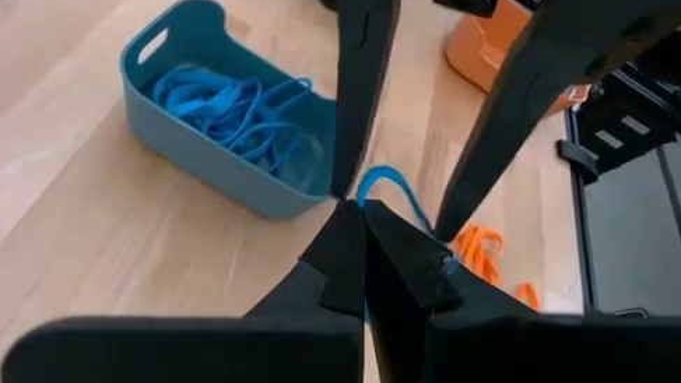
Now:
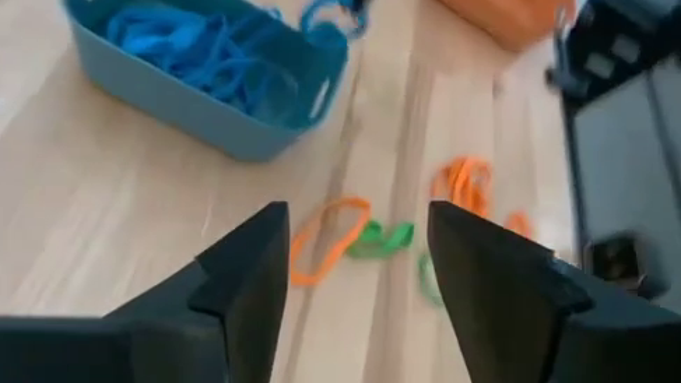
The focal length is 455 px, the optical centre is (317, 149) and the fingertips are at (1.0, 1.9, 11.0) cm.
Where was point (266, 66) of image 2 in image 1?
[295, 130]
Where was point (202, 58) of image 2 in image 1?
[237, 120]
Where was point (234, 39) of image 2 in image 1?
[267, 104]
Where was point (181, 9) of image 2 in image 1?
[220, 74]
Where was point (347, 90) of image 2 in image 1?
[368, 156]
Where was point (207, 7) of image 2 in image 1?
[244, 73]
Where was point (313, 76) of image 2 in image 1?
[338, 142]
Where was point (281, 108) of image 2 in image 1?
[306, 171]
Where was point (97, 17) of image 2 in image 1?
[146, 79]
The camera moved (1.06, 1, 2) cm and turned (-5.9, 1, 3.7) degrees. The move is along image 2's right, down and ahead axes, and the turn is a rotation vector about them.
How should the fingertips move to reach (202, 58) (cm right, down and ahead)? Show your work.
Match in image 1: (237, 120)
Lens distortion: small
With the camera's turn undone = (237, 120) rotated by (5.9, -1, -3.7) degrees = (225, 78)
Parallax in x = 225 - 202 = 23 px
Pixels from centre = 225 - 317 = -92 px
Depth = (focal length * move right - pixels from centre * move ahead) / parallax = (455 * 1.06 - (-92) * 2) / 23 = (482.3 - (-184)) / 23 = 666.3 / 23 = 29.0 cm
Right of the camera = (x - centre x) * depth / focal length = (202 - 317) * 29.0 / 455 = -7.3 cm
Down from the camera = (y - centre y) * depth / focal length = (58 - 149) * 29.0 / 455 = -5.8 cm
Offset = (right, down, depth) - fingertips = (-7.3, -5.8, 29.0) - (1.0, 1.9, 11.0) = (-8.3, -7.7, 18.0) cm
Is that point where the fingertips would close? no
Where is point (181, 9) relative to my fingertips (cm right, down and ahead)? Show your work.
Match in image 1: (220, 74)
Lens distortion: small
With the camera's turn undone = (220, 74) rotated by (5.9, -1, -3.7) degrees = (203, 31)
Parallax in x = 203 - 181 = 22 px
Pixels from centre = 203 - 317 = -114 px
Depth = (focal length * move right - pixels from centre * move ahead) / parallax = (455 * 1.06 - (-114) * 2) / 22 = (482.3 - (-228)) / 22 = 710.3 / 22 = 32.3 cm
Right of the camera: about -9.7 cm
Down from the camera: about -10.1 cm
Offset = (right, down, depth) - fingertips = (-9.7, -10.1, 32.3) - (1.0, 1.9, 11.0) = (-10.7, -12.0, 21.3) cm
Is that point where the fingertips would close? no
